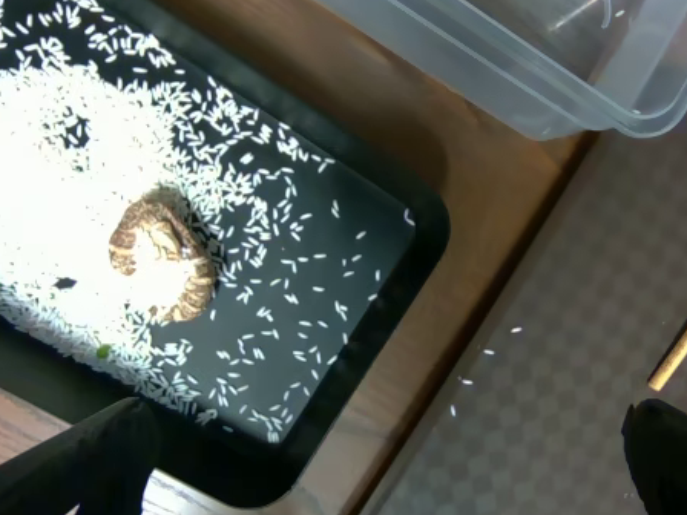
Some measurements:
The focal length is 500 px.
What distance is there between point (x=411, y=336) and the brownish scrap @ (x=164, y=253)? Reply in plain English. Measured in 3D, the distance from point (x=411, y=336) to the brownish scrap @ (x=164, y=253) is 14.1 cm.
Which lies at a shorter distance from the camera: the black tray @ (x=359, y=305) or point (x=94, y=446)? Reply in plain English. Comparing the black tray @ (x=359, y=305) with point (x=94, y=446), the nearer to the camera is point (x=94, y=446).
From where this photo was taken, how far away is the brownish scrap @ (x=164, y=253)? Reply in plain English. The distance from the camera to the brownish scrap @ (x=164, y=253) comes out to 25.6 cm.
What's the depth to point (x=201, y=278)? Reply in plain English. The camera sees point (x=201, y=278) at a depth of 26.2 cm.
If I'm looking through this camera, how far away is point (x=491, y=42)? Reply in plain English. Point (x=491, y=42) lies at roughly 19.0 cm from the camera.
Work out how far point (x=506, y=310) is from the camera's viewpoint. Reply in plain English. From where the picture was taken, point (x=506, y=310) is about 28.9 cm away.
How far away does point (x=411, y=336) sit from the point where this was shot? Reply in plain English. The z-distance from the camera to point (x=411, y=336) is 29.2 cm.
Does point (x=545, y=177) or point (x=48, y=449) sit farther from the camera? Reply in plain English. Seen from the camera, of point (x=545, y=177) and point (x=48, y=449) the further one is point (x=545, y=177).
